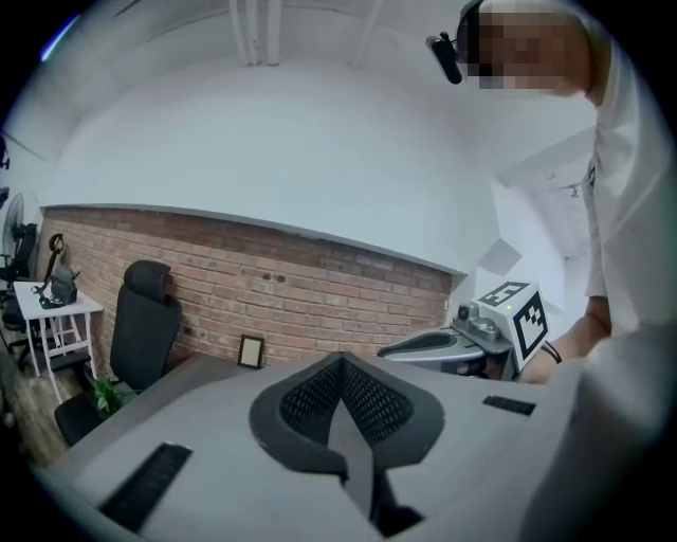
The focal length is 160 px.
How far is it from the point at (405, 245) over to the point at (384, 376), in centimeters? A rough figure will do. about 79 centimeters
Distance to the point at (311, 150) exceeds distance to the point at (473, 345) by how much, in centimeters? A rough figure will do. about 57 centimeters
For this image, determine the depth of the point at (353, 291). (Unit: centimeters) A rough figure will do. about 85 centimeters
